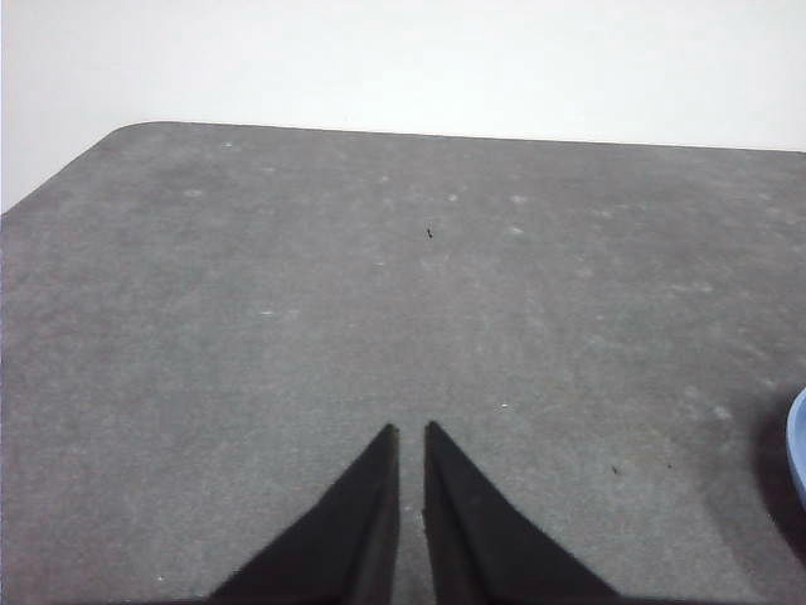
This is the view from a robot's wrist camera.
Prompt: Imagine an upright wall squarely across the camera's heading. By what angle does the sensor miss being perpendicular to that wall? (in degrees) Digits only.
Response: 57

